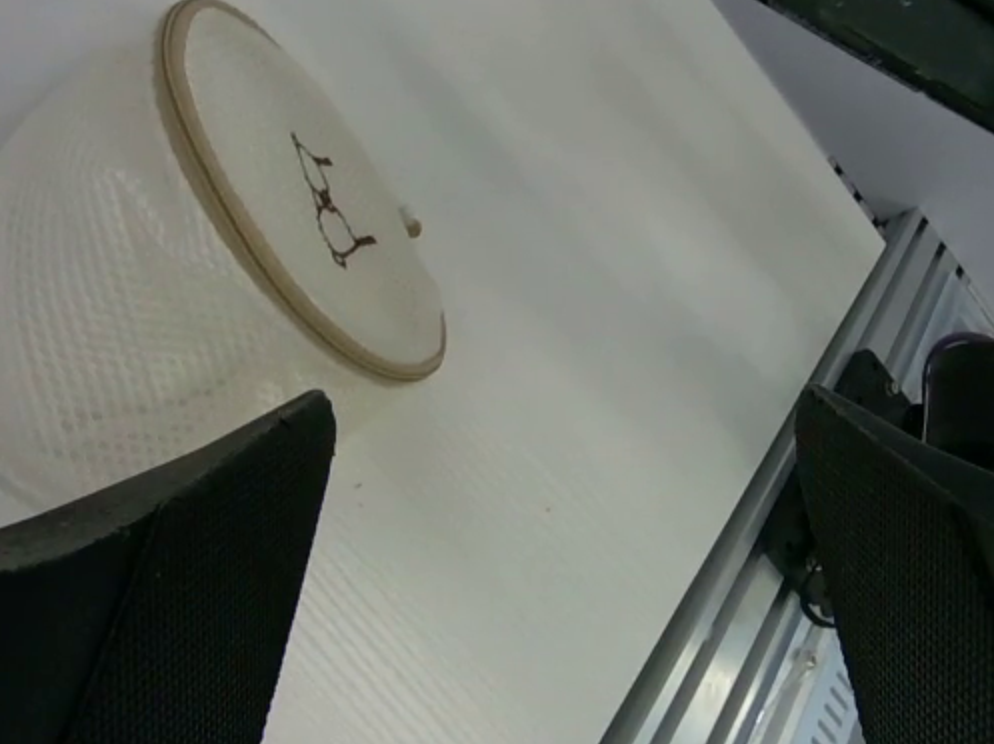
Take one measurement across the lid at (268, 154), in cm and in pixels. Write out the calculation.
Actual size ≈ 15.4 cm
Opposite edges: (172, 10), (417, 378)
Size in the image = √((417 - 172)² + (378 - 10)²) = 442 px
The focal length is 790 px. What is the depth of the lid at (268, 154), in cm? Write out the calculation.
Depth = focal length × actual size / size in the image = 790 × 15.4 / 442 = 27.5 cm
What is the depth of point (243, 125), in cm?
27.0
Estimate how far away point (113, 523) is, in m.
0.085
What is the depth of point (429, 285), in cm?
35.8
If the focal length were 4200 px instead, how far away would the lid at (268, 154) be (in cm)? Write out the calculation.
Depth = focal length × actual size / size in the image = 4200 × 15.4 / 442 = 146.3 cm
